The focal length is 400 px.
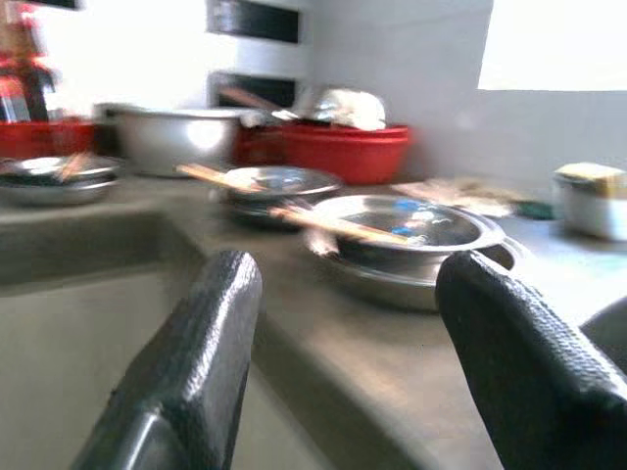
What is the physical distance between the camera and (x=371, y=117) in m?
0.76

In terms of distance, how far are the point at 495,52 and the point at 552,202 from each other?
30.7 centimetres

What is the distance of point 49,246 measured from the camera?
0.47m

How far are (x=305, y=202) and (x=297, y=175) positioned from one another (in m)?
0.12

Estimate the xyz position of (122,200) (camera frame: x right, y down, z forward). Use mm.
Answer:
(-269, -42, 555)

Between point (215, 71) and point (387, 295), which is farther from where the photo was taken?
point (215, 71)

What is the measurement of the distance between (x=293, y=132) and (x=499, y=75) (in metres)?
0.40

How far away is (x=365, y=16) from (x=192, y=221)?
74.1 centimetres

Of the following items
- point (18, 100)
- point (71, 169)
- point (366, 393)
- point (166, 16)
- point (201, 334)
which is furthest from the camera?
point (166, 16)

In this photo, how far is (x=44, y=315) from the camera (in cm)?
48.7

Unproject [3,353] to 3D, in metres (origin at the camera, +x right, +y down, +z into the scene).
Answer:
(-0.373, 0.148, 0.475)

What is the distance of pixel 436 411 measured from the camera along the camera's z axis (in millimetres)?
206

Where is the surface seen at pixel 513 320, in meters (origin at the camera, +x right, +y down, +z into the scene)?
(0.034, 0.016, 0.069)

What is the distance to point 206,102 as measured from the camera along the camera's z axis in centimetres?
106.0

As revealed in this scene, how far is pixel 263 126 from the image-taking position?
2.928 feet

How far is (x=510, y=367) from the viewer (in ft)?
0.22

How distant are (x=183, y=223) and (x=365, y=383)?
32.8 centimetres

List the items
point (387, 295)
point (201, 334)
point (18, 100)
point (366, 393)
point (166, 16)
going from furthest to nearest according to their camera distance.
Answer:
point (166, 16) > point (18, 100) > point (387, 295) > point (366, 393) > point (201, 334)

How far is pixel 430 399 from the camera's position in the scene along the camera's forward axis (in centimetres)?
21.4

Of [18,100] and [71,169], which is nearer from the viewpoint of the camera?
[71,169]

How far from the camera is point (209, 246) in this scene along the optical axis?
16.07 inches

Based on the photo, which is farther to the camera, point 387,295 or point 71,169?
point 71,169

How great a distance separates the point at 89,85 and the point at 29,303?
634 mm
